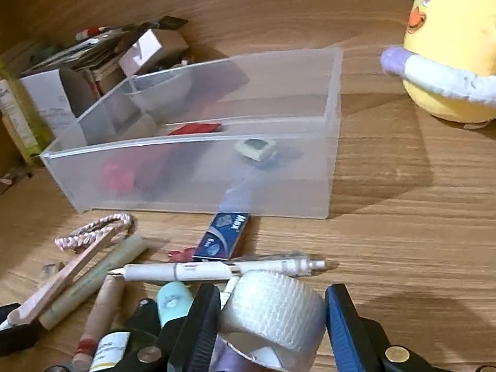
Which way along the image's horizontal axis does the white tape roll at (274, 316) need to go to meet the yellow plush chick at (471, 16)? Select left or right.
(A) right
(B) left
A
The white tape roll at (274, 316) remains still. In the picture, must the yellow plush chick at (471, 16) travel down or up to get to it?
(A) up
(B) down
B
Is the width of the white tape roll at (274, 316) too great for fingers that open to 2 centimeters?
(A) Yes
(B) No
A
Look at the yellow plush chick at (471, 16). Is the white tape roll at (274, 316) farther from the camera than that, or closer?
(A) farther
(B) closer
B
